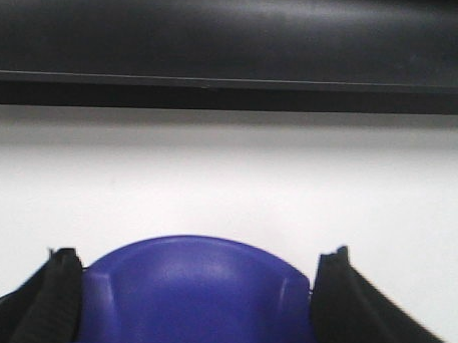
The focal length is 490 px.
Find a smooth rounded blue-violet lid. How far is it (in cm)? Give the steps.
Pixel: (195, 321)
Opposite edges: (81, 320), (309, 320)
Apparent size = 309 − 81 = 228 px
Physical size ≈ 5.1 cm
Distance = focal length × physical size ÷ apparent size = 490 × 5.1 ÷ 228 = 11.0 cm
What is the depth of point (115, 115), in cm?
39.9
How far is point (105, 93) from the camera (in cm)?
32.5
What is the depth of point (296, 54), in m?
0.362
